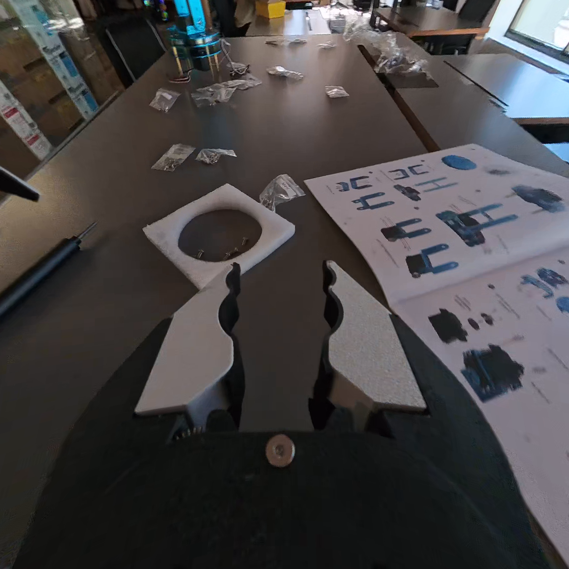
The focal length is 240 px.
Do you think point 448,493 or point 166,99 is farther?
point 166,99

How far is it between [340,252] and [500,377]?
0.16 meters

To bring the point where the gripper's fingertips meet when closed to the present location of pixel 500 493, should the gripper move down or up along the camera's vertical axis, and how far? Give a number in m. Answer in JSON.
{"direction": "down", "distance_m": 0.055}

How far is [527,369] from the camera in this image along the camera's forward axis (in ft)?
0.57

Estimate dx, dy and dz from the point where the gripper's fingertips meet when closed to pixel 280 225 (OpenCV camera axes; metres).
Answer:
(-0.003, -0.050, 0.100)

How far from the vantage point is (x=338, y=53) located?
0.68 m

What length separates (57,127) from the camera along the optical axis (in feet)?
8.49

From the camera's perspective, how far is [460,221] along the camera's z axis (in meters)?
0.25

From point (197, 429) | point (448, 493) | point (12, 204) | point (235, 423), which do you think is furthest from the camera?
point (12, 204)

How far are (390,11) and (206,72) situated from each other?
3.44m

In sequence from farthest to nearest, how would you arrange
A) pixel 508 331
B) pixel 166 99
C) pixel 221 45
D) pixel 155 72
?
pixel 155 72, pixel 221 45, pixel 166 99, pixel 508 331

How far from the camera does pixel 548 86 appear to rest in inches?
59.51

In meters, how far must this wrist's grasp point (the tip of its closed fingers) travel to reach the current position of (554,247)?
0.29

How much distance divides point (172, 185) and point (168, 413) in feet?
1.09

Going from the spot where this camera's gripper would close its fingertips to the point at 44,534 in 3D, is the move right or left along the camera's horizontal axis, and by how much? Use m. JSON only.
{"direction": "left", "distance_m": 0.041}

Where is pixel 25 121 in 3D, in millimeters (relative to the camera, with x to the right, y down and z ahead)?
(-2458, -1540, 2262)

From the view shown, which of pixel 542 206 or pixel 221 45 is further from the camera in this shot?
pixel 221 45

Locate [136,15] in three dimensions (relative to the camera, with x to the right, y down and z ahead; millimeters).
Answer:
(-1007, -1831, 1624)

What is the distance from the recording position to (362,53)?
706mm

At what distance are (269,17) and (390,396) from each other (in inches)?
148.37

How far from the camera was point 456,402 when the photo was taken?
0.06 metres

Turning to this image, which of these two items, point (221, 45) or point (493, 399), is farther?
point (221, 45)

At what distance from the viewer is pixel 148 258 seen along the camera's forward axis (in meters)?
0.25

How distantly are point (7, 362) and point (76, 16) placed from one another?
484.3 centimetres

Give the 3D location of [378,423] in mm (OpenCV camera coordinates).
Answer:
(24, 36, 62)

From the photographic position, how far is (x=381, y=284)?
0.712 feet

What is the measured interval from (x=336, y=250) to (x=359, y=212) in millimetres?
63
